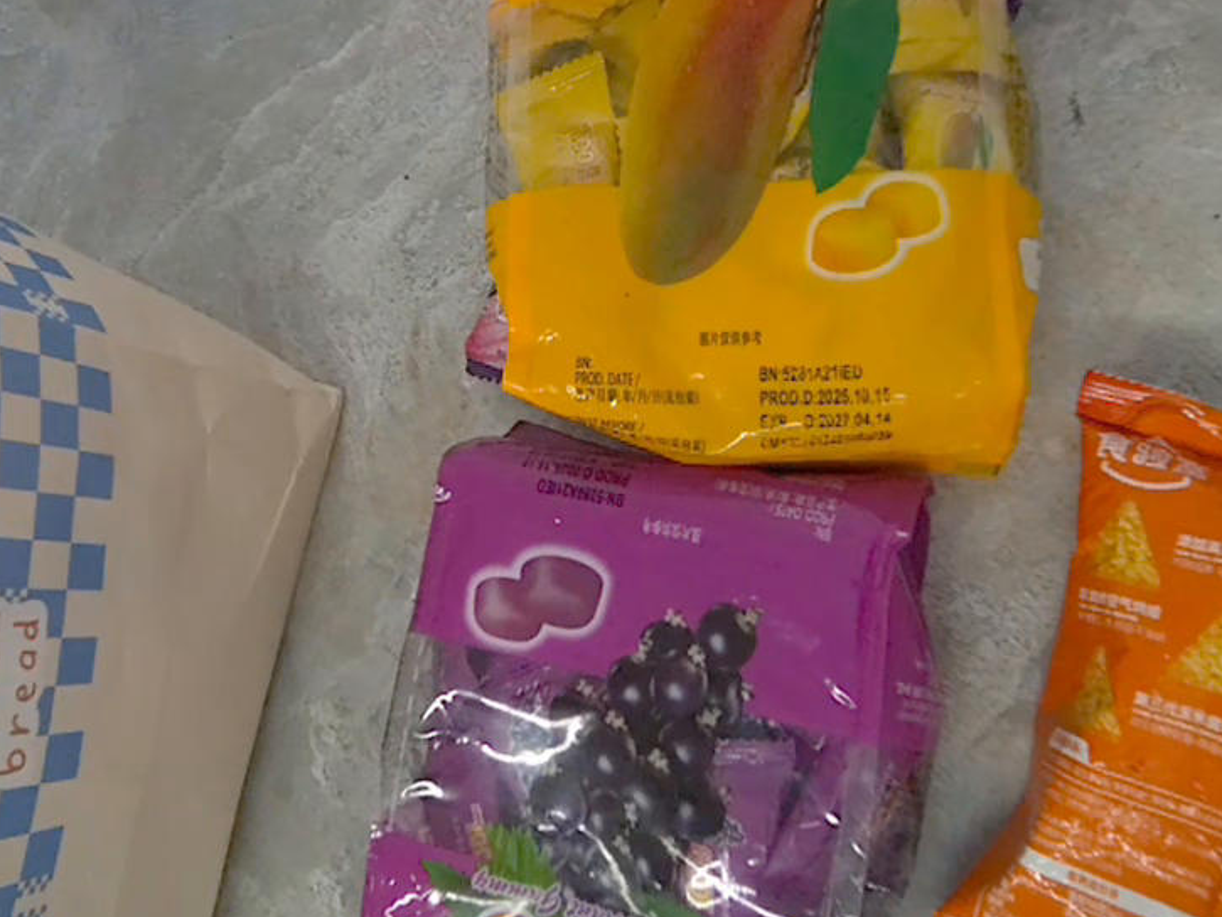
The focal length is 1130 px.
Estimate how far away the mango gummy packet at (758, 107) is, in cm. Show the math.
Real size: about 13.9 cm
Edges: (491, 107), (1030, 107)
Size in pixels = 1030 - 491 = 539 px
Depth = focal length * real size / size in pixels = 1130 * 13.9 / 539 = 29.1 cm
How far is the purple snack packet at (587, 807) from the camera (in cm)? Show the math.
Real size: about 13.0 cm
Edges: (405, 774), (904, 866)
Size in pixels = sqrt((904 - 405)^2 + (866 - 774)^2) = 507 px
Depth = focal length * real size / size in pixels = 1130 * 13.0 / 507 = 29.0 cm
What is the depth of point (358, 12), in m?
0.46
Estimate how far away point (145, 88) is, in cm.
49.9
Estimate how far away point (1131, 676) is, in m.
0.27
